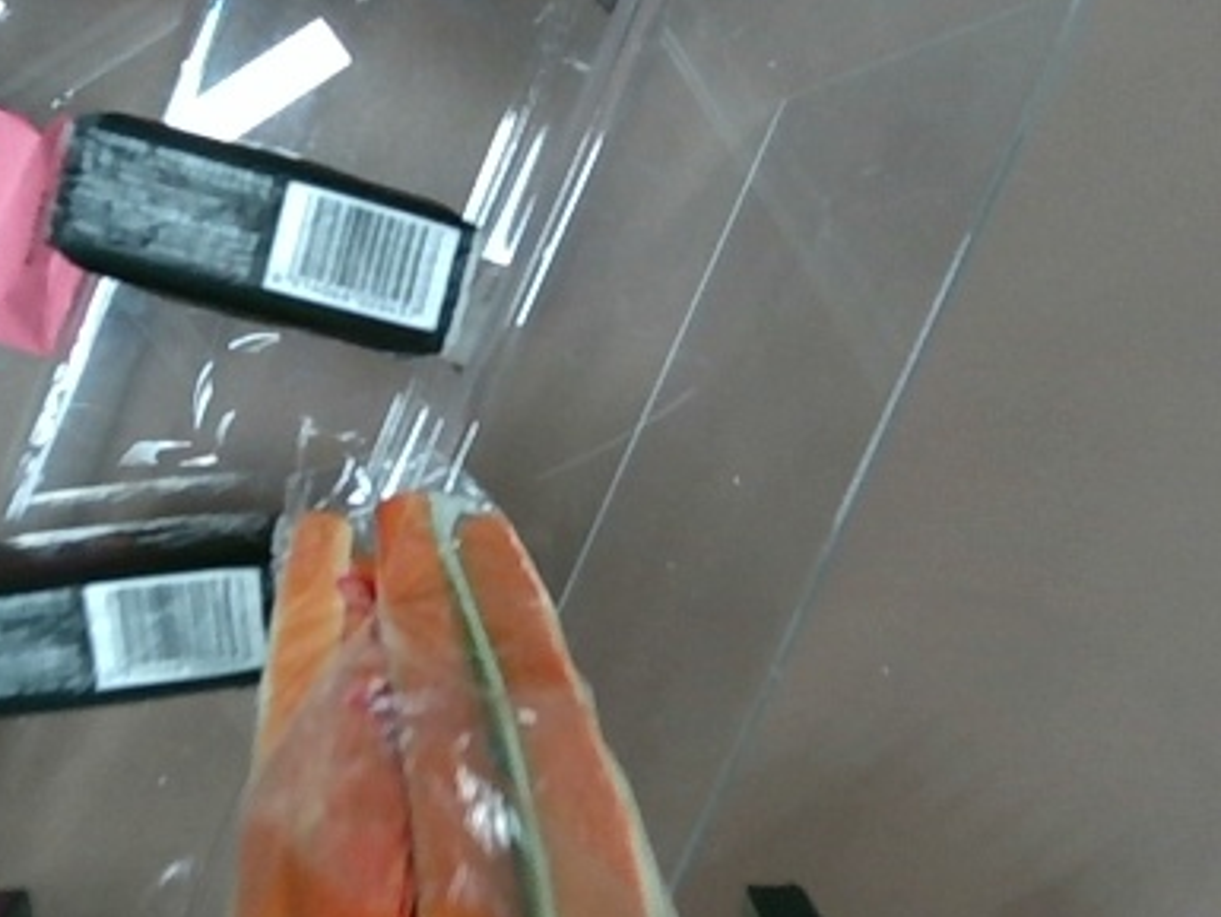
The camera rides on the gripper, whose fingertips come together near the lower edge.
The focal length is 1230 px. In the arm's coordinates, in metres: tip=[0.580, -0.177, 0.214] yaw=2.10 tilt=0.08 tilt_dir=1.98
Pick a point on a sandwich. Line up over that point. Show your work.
Sandwich: pixel (442, 874)
Spot straight below the gripper: (400, 900)
Offset right in the image ≈ 0.005 m
Offset up in the image ≈ 0.007 m
Image right, in the arm's axes = (cos(yaw), sin(yaw)) = (cos(2.10), sin(2.10)) = (-0.505, 0.863)
Image up, in the arm's axes = (-sin(yaw), cos(yaw)) = (-0.863, -0.505)
Move = offset right × image right + offset up × image up = 0.005 × (-0.505, 0.863) + 0.007 × (-0.863, -0.505) = (-0.009, 0.001) m
Target = tip + move = (0.580, -0.177) + (-0.009, 0.001) = (0.571, -0.176) m
Distance to move = √((-0.009)² + 0.001²) = 0.009 m
Lined up to begin with (within 0.02 m)? 0.009 < 0.02, so yes
